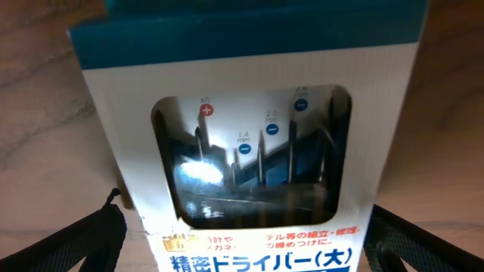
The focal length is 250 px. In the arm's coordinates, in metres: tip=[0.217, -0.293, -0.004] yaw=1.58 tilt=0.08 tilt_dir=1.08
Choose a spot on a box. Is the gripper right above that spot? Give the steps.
Box: pixel (247, 89)
Spot straight below the gripper: (239, 224)
Offset right in the picture: about 0.002 m
Offset up in the picture: about 0.058 m
Picture right, in the arm's axes = (cos(yaw), sin(yaw)) = (cos(1.58), sin(1.58)) = (-0.009, 1.000)
Picture up, in the arm's axes = (-sin(yaw), cos(yaw)) = (-1.000, -0.009)
Move = offset right * picture right + offset up * picture up = 0.002 * (-0.009, 1.000) + 0.058 * (-1.000, -0.009) = (-0.058, 0.001) m
New position = tip + move = (0.217, -0.293) + (-0.058, 0.001) = (0.159, -0.292) m
Length of the move = sqrt((-0.058)^2 + 0.001^2) = 0.058 m
Lined up (within 0.02 m)? 0.058 >= 0.02, so no
